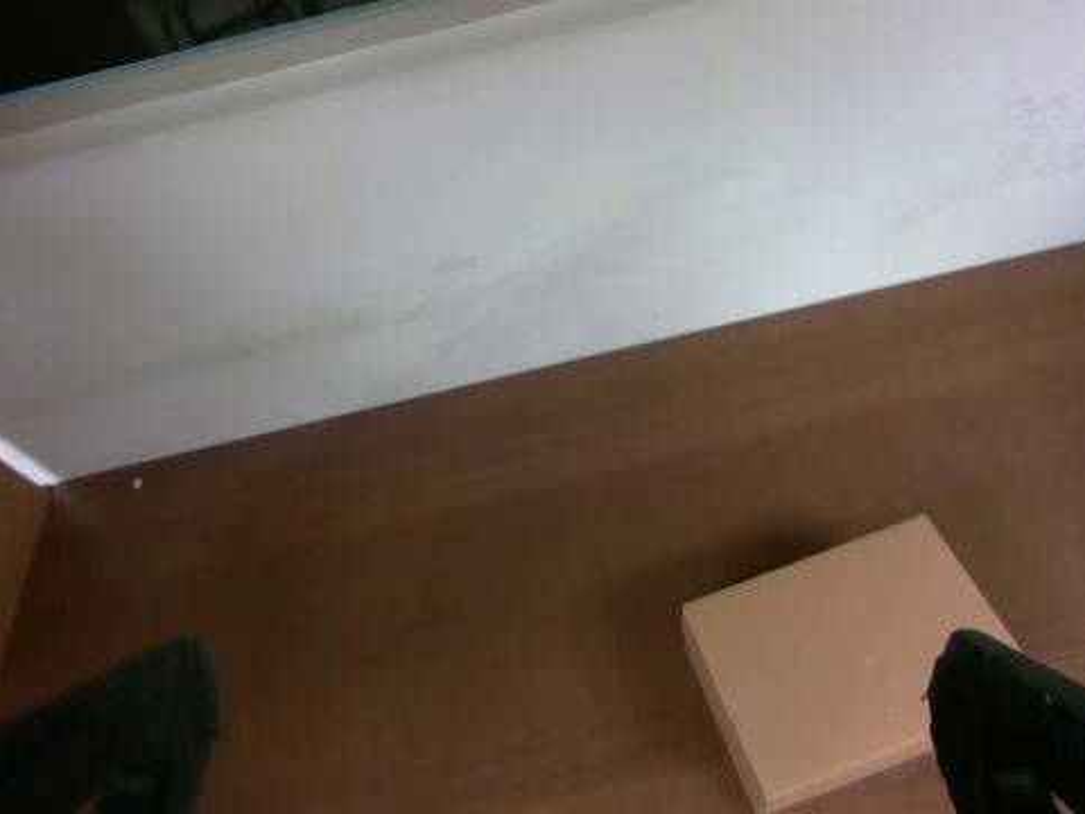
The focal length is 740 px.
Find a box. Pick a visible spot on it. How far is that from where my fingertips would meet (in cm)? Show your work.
Where the fingertips would meet: at (573, 669), depth ≈ 9.5 cm
Box: at (814, 643), depth ≈ 50.2 cm
Ahead = object depth - fingertip depth = 50.2 - 9.5 = 40.7 cm
Right of the fingertips ≈ 16.2 cm
Down from the fingertips ≈ 12.7 cm
Straight-line distance = sqrt(ahead^2 + right^2 + down^2) = sqrt(40.7^2 + 16.2^2 + 12.7^2) = 45.6 cm
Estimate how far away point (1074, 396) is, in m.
0.703
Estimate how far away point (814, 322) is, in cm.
80.3
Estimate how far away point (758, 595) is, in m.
0.527
